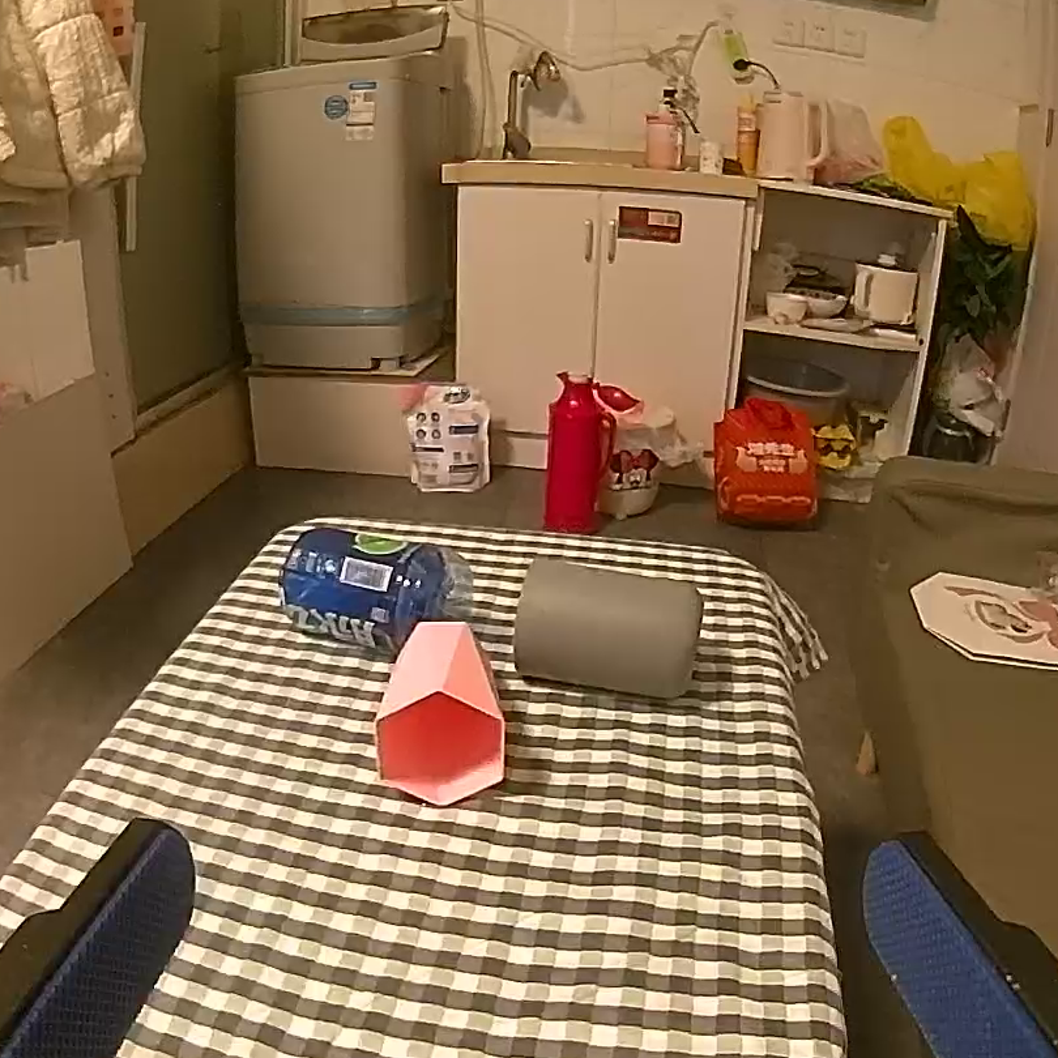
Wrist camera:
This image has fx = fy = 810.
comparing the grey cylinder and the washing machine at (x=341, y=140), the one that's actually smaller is the grey cylinder.
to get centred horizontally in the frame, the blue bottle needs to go right.
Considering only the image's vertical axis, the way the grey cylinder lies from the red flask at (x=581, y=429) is down.
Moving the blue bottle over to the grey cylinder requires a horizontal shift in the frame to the right.
